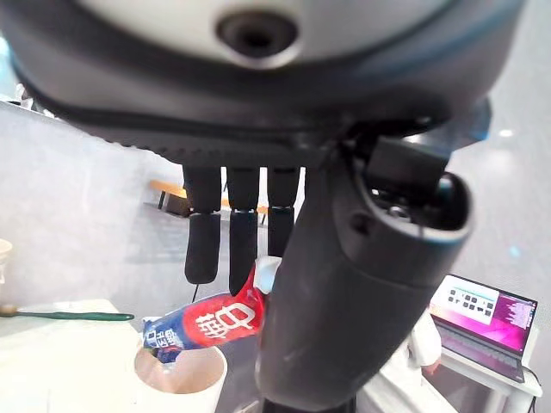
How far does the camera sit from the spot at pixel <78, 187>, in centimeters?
I'd say 41.5 centimeters.
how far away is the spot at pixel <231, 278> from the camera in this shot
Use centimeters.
14.1 centimeters.
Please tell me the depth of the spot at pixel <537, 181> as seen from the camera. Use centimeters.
The spot at pixel <537, 181> sits about 100.8 centimeters away.
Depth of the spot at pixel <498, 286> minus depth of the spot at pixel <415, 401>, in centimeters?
45.7 centimeters farther.
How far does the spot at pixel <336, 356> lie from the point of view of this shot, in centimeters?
7.6 centimeters or so.
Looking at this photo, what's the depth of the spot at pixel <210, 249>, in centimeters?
Maybe 14.6 centimeters.
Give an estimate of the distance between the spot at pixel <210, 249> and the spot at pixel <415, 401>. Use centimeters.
approx 73.1 centimeters
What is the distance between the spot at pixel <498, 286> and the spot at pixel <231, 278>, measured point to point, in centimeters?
They're about 134.9 centimeters apart.
